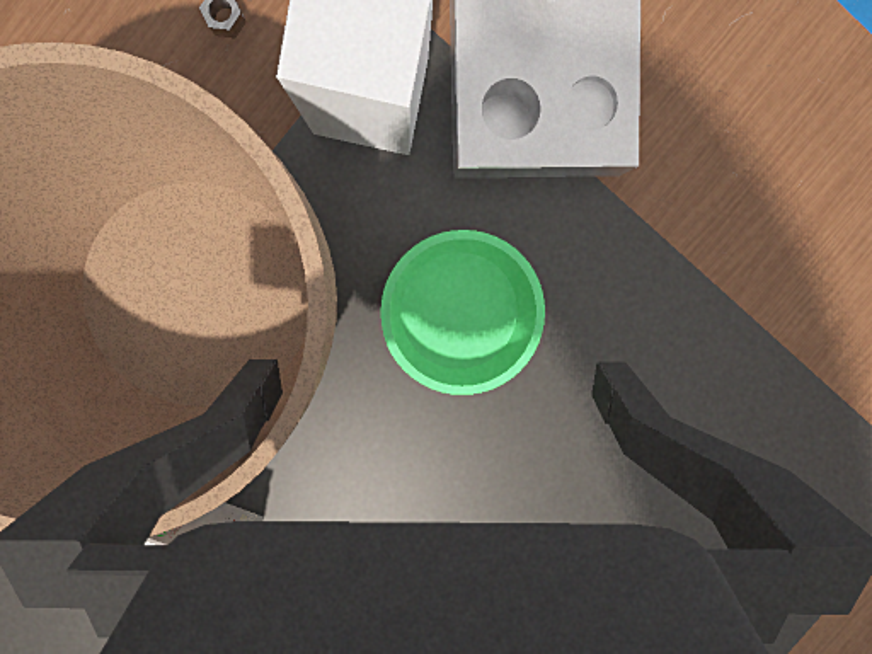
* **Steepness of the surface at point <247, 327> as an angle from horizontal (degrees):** 0°
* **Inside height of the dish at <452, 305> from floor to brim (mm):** 15 millimeters
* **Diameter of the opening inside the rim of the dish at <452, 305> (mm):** 54 millimeters
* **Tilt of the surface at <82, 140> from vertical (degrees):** 10°
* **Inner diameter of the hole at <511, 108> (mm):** 21 millimeters
